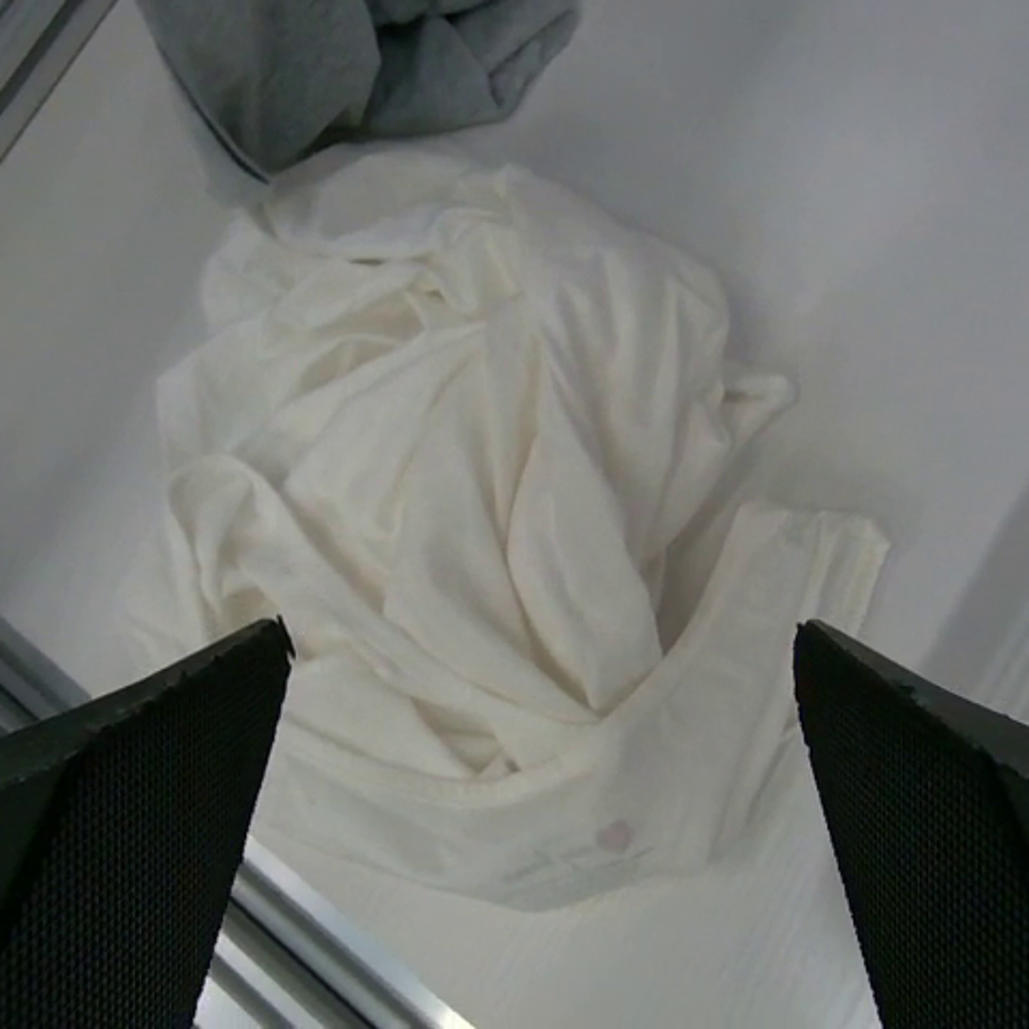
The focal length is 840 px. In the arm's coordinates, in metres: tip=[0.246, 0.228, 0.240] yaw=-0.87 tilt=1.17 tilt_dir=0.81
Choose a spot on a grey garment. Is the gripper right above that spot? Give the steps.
Grey garment: at (281, 76)
Going straight down, the gripper lands at: (661, 708)
Gap right in the image ~ -0.162 m
Gap up in the image ~ 0.287 m
Image right, in the arm's axes = (cos(yaw), sin(yaw)) = (cos(-0.87), sin(-0.87)) = (0.645, -0.764)
Image up, in the arm's axes = (-sin(yaw), cos(yaw)) = (0.764, 0.645)
Move = gap right * image right + gap up * image up = -0.162 * (0.645, -0.764) + 0.287 * (0.764, 0.645) = (0.115, 0.309) m
Goal = tip + move = (0.246, 0.228) + (0.115, 0.309) = (0.361, 0.537) m
Distance to move = sqrt(0.115**2 + 0.309**2) = 0.330 m
Lined up (within 0.02 m)? 0.330 >= 0.02, so no
